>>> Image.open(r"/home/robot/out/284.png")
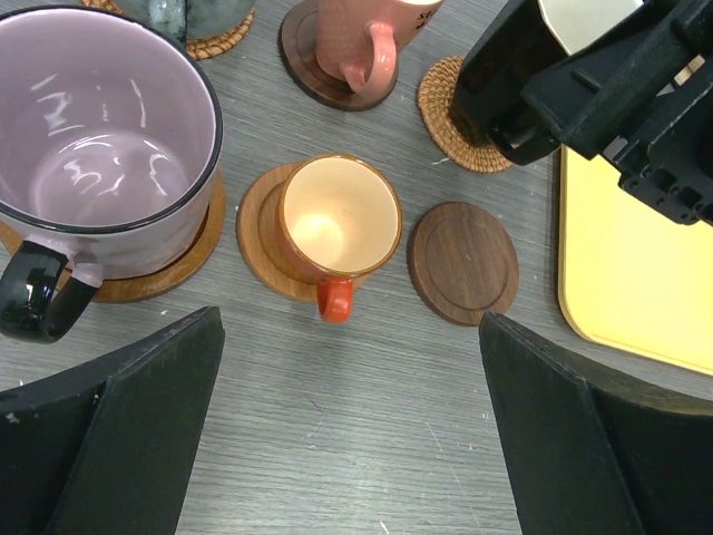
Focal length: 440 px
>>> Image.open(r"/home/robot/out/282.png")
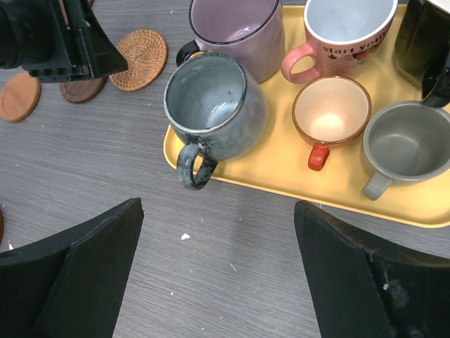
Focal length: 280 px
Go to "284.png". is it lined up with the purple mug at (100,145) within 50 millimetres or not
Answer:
no
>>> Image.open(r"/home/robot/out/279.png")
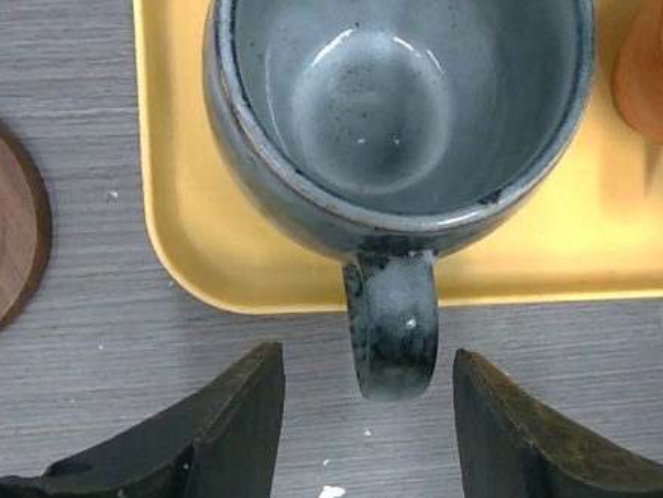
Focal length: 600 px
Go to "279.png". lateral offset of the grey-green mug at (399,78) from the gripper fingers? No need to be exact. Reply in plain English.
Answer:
That's 10 millimetres right.
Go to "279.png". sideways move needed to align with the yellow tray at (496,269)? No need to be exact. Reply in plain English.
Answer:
My estimate is 46 millimetres right.
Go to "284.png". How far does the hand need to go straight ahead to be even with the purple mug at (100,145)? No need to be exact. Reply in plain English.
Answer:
The purple mug at (100,145): 103 millimetres.
